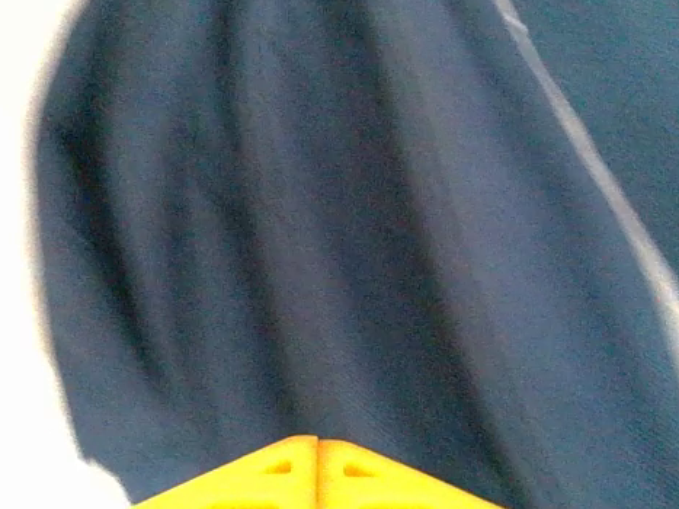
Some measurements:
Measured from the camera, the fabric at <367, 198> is 0.18 m away.
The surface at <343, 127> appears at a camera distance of 0.19 m.
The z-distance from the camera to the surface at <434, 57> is 0.18 m.
